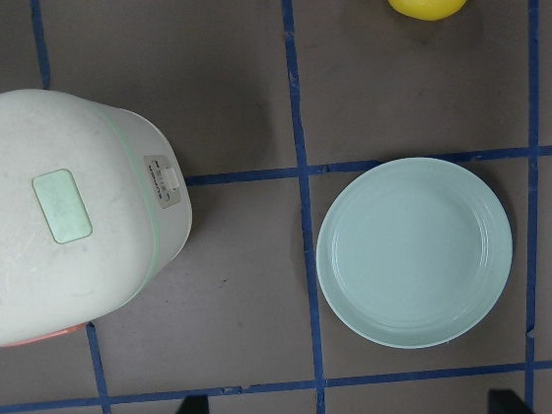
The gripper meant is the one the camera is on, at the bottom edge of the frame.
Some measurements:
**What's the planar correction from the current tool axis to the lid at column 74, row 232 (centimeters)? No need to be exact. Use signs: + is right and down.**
-17, -5

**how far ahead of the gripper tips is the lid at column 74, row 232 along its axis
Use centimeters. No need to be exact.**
14

